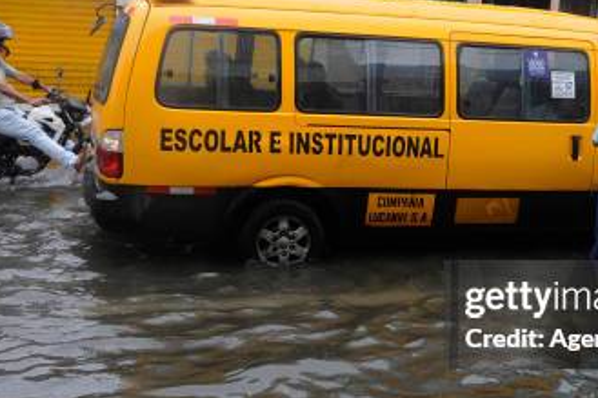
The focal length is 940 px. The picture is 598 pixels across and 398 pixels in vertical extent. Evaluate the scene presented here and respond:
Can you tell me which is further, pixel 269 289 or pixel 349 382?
pixel 269 289

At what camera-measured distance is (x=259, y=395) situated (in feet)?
16.1

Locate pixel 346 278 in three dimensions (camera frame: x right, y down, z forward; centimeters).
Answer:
(35, 59, 701)

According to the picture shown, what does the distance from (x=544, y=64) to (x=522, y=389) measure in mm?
3139

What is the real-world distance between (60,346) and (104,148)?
65.6 inches

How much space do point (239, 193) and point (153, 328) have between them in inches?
53.9

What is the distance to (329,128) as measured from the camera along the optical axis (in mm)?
6899

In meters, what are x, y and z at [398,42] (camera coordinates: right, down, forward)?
(0.75, -1.17, 7.06)

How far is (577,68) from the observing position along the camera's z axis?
744 cm

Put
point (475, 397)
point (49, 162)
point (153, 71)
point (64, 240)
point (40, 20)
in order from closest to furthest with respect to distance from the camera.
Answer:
point (475, 397), point (153, 71), point (64, 240), point (49, 162), point (40, 20)

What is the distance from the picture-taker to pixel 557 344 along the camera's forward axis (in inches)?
230

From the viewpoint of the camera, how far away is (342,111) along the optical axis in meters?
6.94

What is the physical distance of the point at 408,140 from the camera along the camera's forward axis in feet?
23.1

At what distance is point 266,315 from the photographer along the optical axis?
6149 mm

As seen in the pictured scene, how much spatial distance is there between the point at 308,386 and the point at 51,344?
1546 mm

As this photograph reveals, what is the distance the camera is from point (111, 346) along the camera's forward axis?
5518mm

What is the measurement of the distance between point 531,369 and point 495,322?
0.60m

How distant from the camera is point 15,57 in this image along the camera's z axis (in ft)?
52.8

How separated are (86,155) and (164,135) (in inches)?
51.4

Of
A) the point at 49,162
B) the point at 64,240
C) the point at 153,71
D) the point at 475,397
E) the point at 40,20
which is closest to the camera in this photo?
the point at 475,397

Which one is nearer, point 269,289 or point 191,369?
point 191,369

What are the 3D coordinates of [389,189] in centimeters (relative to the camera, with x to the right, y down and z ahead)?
(69, -7, 712)
